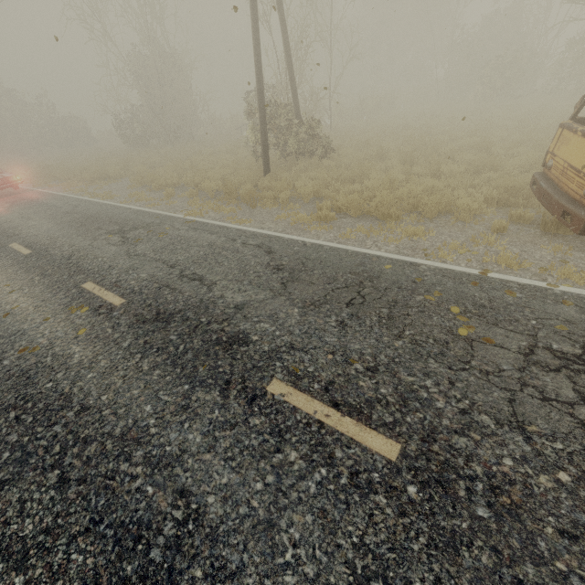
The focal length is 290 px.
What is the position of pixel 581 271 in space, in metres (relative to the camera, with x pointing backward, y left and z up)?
(-4.78, -4.73, 0.34)

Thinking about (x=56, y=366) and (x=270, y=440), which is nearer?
(x=270, y=440)

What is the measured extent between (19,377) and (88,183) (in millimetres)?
16004

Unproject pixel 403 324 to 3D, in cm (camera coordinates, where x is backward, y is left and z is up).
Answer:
(-401, -152, -43)

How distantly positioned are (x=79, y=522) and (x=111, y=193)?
14.0 metres

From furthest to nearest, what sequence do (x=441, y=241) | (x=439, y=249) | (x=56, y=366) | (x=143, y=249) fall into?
(x=143, y=249) → (x=441, y=241) → (x=439, y=249) → (x=56, y=366)

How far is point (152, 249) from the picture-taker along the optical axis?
280 inches

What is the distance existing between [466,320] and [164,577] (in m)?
4.12

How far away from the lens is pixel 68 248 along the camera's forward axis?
25.8ft

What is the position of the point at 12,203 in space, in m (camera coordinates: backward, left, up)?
(-13.47, 12.90, 4.10)

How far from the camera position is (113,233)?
844 cm

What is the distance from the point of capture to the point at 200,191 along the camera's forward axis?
12.0 m

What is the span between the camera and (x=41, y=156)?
2975 centimetres

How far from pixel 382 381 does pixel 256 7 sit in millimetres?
11972

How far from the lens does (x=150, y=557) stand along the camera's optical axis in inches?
90.1

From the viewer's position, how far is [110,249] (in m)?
7.42

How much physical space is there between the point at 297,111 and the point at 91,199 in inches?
380

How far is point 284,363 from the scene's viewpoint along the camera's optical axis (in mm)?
3672

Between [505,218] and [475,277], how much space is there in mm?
3080

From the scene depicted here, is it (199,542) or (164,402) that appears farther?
(164,402)

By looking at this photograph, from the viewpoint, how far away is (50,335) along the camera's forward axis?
4789 mm

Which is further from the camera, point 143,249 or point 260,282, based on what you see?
point 143,249

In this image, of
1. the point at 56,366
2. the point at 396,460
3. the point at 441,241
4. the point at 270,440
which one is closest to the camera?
the point at 396,460
